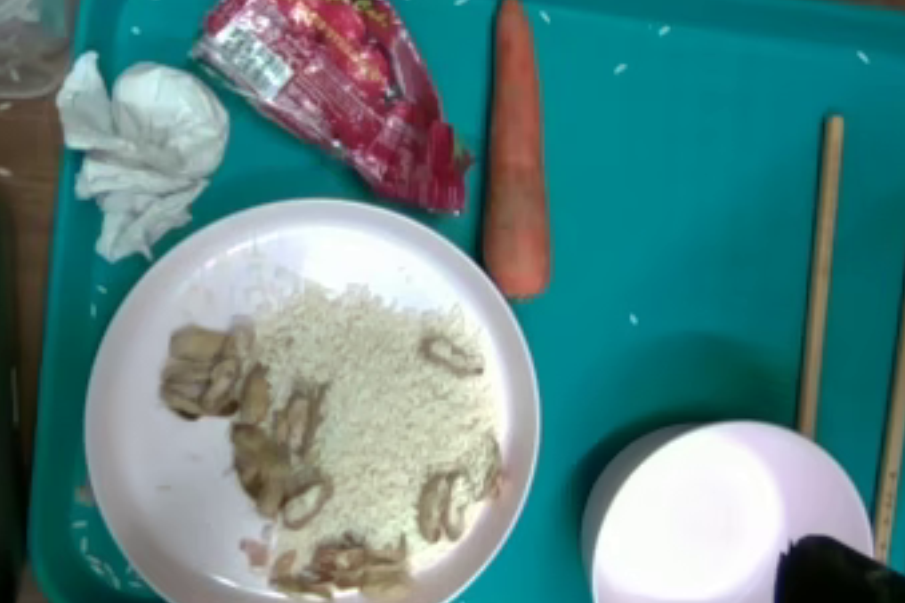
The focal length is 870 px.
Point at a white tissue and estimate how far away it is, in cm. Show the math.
Location: (145, 137)
Endpoints: (132, 67), (168, 231)
Span in the image = √((168 - 132)² + (231 - 67)²) = 168 px
Actual span ≈ 6.6 cm
Depth = focal length · actual span / span in the image = 870 · 6.6 / 168 = 34.2 cm
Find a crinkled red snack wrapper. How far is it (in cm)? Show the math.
Location: (305, 46)
Endpoints: (307, 139), (403, 24)
Span in the image = √((403 - 307)² + (139 - 24)²) = 150 px
Actual span ≈ 6.1 cm
Depth = focal length · actual span / span in the image = 870 · 6.1 / 150 = 35.4 cm
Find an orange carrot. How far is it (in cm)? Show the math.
Location: (513, 217)
Endpoints: (517, 1), (517, 297)
Span in the image = 297 - 1 = 296 px
Actual span ≈ 12.7 cm
Depth = focal length · actual span / span in the image = 870 · 12.7 / 296 = 37.3 cm
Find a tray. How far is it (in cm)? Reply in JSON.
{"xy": [698, 73], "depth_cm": 39.0}
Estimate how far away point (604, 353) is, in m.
0.387
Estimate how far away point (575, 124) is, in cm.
38.4
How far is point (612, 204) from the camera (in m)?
0.386
